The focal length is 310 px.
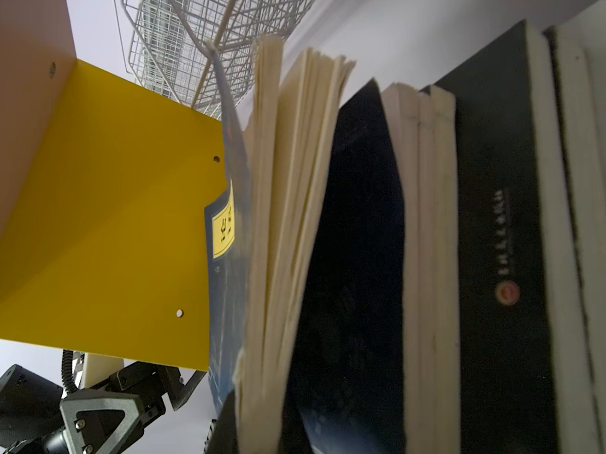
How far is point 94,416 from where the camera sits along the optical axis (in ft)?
0.819

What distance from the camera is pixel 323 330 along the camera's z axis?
128mm

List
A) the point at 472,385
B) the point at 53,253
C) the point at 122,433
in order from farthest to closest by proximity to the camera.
the point at 122,433
the point at 53,253
the point at 472,385

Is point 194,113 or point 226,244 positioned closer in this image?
point 226,244

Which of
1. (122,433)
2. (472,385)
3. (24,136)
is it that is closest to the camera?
(472,385)

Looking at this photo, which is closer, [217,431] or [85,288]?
[217,431]

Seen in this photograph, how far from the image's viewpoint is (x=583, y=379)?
86 mm

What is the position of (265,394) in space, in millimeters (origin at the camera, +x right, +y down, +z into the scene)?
(-10, 38, 74)

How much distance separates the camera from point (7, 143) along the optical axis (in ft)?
0.508

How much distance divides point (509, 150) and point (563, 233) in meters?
0.027

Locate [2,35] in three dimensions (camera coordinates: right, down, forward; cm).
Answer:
(-14.0, -8.4, 12.5)

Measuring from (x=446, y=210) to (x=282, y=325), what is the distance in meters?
0.069

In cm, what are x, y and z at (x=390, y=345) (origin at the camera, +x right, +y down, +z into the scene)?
(2.6, 3.4, 9.9)

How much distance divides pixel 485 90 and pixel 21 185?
0.263m

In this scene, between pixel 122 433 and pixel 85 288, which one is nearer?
pixel 85 288

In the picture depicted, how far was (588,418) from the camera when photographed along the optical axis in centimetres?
8.4

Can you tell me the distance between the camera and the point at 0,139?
14.6 cm

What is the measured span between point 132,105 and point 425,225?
9.61 inches

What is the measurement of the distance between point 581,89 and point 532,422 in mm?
97

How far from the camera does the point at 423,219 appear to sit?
107 millimetres

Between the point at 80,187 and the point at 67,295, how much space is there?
7.5cm

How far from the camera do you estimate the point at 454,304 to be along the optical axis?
106 mm

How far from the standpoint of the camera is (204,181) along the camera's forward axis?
26.1cm
